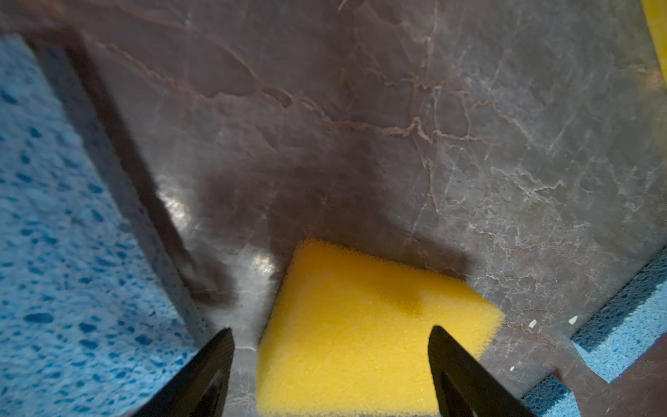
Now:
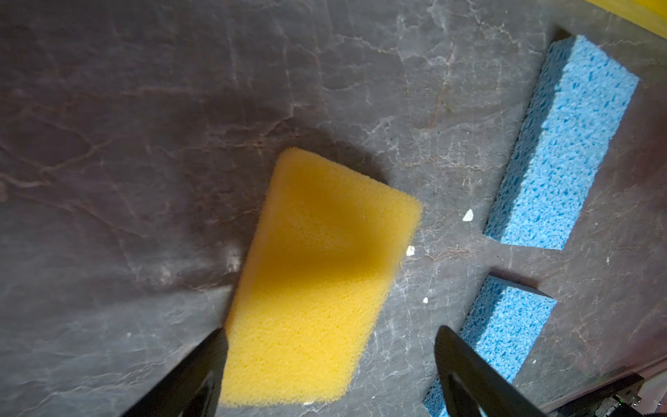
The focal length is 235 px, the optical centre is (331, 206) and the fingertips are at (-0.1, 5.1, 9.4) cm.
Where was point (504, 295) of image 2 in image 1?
[565, 397]
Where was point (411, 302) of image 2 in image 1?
[505, 364]
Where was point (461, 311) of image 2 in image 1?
[520, 392]
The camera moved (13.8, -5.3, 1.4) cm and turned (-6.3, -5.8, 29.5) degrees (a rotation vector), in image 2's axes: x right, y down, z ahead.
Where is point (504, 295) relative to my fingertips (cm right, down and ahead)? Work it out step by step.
In image 1: (565, 397)
Lens distortion: small
With the camera's turn undone = (565, 397) rotated by (6.3, 5.8, -29.5) degrees = (668, 229)
Disparity in x = 668 - 504 = 164 px
Pixels from centre = 668 - 331 = 337 px
Depth = (focal length × move right - pixels from centre × move ahead) / disparity = (235 × 13.8 - 337 × 1.4) / 164 = (3243 - 471.8) / 164 = 2771.2 / 164 = 16.9 cm
Right of the camera ≈ 12.5 cm
Down from the camera ≈ 6.0 cm
From the fingertips = (right, down, depth) - fingertips = (12.5, 6.0, 16.9) - (-0.1, 5.1, 9.4) = (12.6, 0.9, 7.5) cm
Between the fingers? no
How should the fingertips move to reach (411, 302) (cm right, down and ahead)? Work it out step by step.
In image 1: (505, 364)
Lens distortion: small
With the camera's turn undone = (505, 364) rotated by (6.3, 5.8, -29.5) degrees = (589, 229)
Disparity in x = 589 - 411 = 178 px
Pixels from centre = 589 - 331 = 258 px
Depth = (focal length × move right - pixels from centre × move ahead) / disparity = (235 × 13.8 - 258 × 1.4) / 178 = (3243 - 361.2) / 178 = 2881.8 / 178 = 16.2 cm
Right of the camera ≈ 5.6 cm
Down from the camera ≈ 6.2 cm
From the fingertips = (right, down, depth) - fingertips = (5.6, 6.2, 16.2) - (-0.1, 5.1, 9.4) = (5.7, 1.1, 6.8) cm
Between the fingers? no
